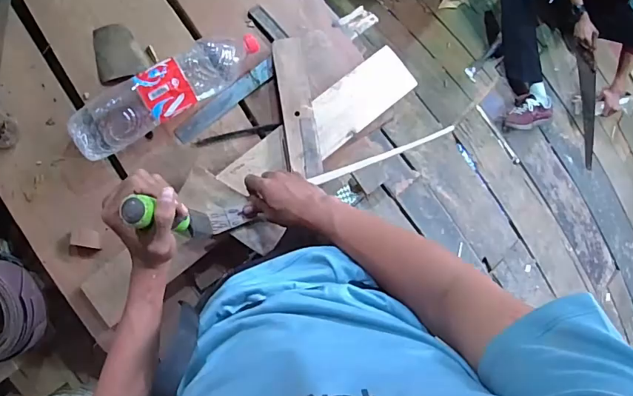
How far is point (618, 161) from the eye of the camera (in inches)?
67.46

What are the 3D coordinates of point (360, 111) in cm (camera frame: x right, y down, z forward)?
(7.6, -14.2, 75.2)

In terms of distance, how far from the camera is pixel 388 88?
0.764 metres

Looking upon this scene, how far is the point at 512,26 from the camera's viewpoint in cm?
151.0

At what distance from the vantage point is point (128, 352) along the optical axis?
0.413 meters

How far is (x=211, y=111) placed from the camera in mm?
704

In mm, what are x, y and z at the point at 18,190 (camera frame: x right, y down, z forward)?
(-489, -17, 640)

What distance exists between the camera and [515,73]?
1572mm

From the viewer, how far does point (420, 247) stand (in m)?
0.434

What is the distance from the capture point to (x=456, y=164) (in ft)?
5.101

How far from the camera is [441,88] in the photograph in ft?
5.094
